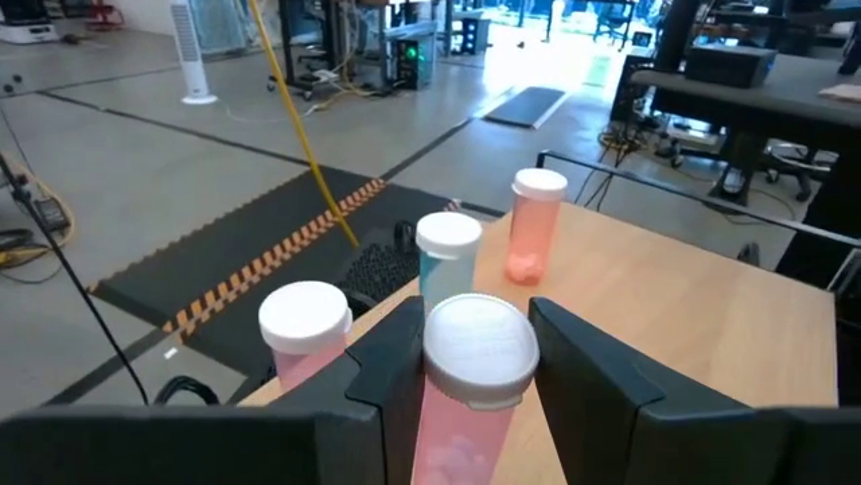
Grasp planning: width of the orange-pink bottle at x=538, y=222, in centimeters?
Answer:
Roughly 2.4 cm.
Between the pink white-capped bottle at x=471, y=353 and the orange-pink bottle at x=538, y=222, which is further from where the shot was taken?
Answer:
The orange-pink bottle.
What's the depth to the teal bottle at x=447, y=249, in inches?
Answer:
Roughly 6.7 in.
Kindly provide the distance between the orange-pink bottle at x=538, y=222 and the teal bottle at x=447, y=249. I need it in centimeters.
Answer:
Roughly 8.0 cm.
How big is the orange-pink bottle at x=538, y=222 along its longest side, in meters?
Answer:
Roughly 0.065 m.
